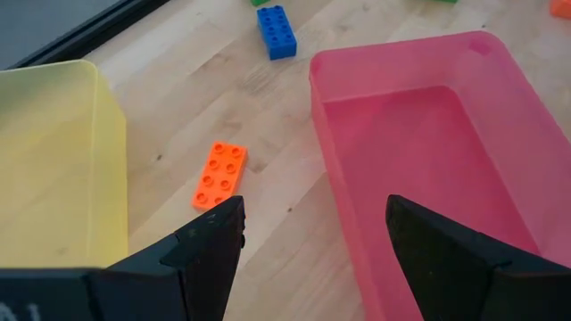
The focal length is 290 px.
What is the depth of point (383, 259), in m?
0.246
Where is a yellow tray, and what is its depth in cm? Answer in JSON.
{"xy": [53, 160], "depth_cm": 27.7}
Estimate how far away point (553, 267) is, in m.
0.058
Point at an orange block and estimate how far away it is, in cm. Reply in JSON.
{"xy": [219, 175], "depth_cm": 25.5}
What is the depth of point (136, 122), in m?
0.297
